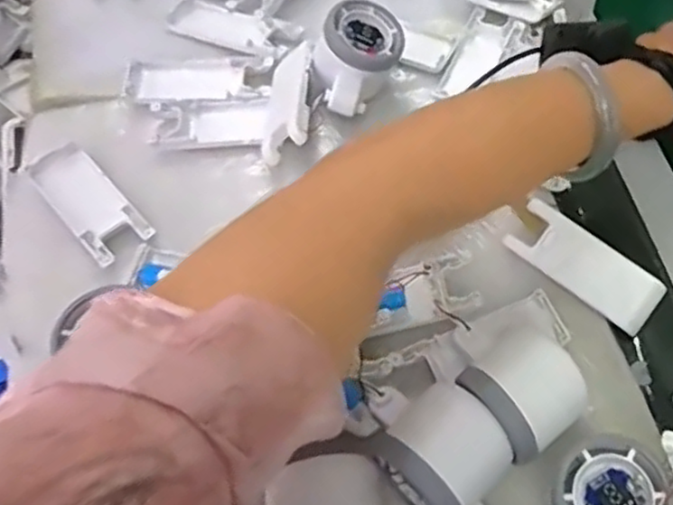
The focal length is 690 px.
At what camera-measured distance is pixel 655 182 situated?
1.522 ft

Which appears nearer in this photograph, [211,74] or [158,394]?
[158,394]

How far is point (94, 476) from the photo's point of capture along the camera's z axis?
8.00 inches

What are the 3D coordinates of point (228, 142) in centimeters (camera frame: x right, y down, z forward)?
(-7.5, -8.1, 52.0)

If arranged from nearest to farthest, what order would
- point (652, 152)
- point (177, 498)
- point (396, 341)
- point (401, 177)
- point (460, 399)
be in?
point (177, 498) → point (401, 177) → point (460, 399) → point (396, 341) → point (652, 152)

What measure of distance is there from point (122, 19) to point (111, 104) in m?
0.085

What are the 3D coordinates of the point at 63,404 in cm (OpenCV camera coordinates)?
(-7.7, 4.3, 22.1)

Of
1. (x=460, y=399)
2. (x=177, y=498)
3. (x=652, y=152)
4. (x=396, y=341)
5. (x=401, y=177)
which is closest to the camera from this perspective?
(x=177, y=498)

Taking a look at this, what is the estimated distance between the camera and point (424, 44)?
534 millimetres

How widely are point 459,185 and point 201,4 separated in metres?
0.355

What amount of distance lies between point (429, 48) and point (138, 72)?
0.220 m

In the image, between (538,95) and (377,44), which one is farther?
(377,44)

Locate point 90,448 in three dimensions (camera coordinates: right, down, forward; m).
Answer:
(-0.065, 0.053, 0.207)

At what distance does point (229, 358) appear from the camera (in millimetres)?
233

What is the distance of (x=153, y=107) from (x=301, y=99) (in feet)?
0.381

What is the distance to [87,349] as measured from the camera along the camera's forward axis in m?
0.242

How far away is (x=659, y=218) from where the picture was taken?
45.3 centimetres

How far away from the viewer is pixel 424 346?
1.393ft

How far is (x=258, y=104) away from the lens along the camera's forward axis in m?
0.534

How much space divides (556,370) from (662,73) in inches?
7.30

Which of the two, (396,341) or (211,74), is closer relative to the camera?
(396,341)

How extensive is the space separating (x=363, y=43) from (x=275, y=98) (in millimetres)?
80

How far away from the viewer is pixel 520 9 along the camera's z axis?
534 mm
